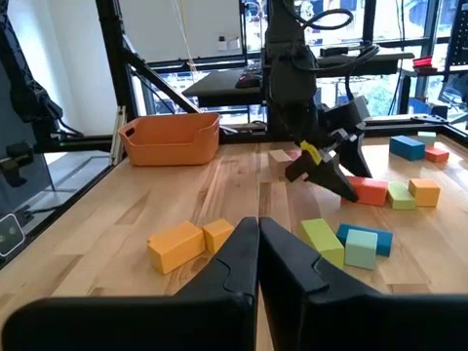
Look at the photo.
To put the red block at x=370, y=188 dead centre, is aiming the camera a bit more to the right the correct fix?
Yes

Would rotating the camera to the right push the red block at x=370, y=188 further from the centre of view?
No

